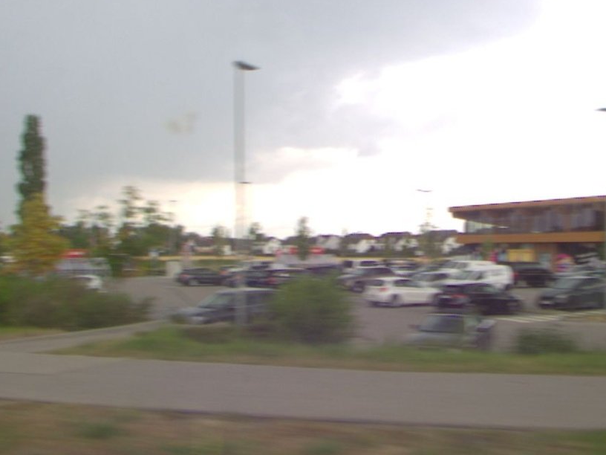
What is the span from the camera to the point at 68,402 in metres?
7.52

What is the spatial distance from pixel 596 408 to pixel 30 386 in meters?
6.28

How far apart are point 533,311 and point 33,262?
22566 mm

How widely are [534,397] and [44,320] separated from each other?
43.8 feet

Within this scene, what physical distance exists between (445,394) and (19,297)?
46.9ft

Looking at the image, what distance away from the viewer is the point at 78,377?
30.7 feet

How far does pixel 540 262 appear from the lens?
76.6 meters

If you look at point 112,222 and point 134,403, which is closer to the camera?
point 134,403

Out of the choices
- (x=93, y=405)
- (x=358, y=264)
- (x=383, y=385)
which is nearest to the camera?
(x=93, y=405)

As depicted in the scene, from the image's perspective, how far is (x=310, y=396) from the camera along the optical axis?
25.4 feet

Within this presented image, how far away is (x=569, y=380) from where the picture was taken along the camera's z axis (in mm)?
8715

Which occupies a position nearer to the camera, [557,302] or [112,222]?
[112,222]

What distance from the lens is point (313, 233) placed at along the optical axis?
52.6 metres

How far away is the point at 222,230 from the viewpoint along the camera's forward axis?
6590 centimetres

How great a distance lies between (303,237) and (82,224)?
3206 cm

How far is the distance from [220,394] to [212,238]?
57807mm

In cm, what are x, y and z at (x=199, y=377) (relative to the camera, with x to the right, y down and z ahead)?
(-130, 182, 922)

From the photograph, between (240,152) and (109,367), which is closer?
(109,367)

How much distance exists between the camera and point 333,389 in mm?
8224

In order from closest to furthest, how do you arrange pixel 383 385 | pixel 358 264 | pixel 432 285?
1. pixel 383 385
2. pixel 432 285
3. pixel 358 264

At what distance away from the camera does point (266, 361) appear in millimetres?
10679

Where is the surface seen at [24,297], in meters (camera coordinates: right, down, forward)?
(-7.05, 1.72, 19.07)

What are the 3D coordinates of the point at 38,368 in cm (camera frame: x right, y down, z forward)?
(-356, 184, 1007)
